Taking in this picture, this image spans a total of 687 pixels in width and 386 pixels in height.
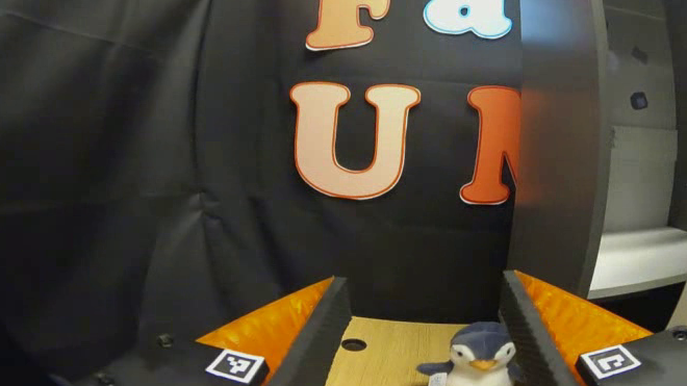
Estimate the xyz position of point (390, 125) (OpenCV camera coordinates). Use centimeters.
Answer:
(10.4, -17.1, 72.3)

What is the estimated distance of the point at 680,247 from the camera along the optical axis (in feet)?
1.074

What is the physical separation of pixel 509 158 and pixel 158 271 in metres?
0.877

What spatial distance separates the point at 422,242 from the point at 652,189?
0.525m

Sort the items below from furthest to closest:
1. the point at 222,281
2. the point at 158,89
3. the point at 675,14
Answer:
the point at 222,281 → the point at 158,89 → the point at 675,14

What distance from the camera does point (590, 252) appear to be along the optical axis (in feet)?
0.896

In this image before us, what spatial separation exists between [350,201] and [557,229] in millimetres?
502

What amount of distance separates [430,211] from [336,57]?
476 mm

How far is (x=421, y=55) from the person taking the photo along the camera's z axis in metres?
0.695

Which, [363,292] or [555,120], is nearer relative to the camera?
[555,120]

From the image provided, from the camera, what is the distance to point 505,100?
0.635 m

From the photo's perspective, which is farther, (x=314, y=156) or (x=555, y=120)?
(x=314, y=156)

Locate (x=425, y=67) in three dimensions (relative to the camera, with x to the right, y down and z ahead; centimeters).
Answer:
(18.2, -32.6, 69.3)

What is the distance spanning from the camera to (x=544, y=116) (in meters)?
0.420

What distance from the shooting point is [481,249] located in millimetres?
701

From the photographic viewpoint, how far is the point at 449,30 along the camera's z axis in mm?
681

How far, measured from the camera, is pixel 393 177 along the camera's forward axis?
0.738 m

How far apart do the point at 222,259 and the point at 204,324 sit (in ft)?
0.760

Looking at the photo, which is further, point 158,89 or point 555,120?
point 158,89

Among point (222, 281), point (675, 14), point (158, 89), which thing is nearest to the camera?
point (675, 14)

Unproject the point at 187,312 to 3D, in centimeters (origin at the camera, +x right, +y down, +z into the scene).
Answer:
(-43.3, 38.1, 78.5)

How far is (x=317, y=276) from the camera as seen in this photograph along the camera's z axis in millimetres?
858

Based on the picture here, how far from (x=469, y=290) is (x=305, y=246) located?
1.386 feet
